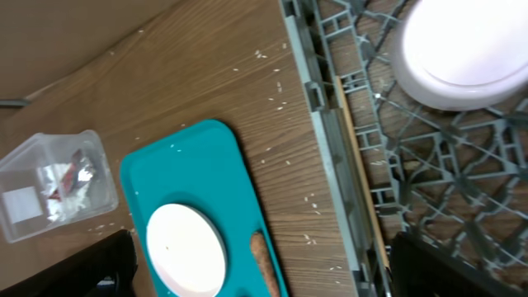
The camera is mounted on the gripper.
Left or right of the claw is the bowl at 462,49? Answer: Right.
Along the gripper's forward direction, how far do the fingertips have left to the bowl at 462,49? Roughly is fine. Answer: About 143 mm.
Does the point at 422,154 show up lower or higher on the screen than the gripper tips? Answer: Higher.
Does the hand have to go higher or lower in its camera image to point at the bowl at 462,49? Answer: Up.
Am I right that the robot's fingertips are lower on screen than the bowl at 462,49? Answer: Yes.
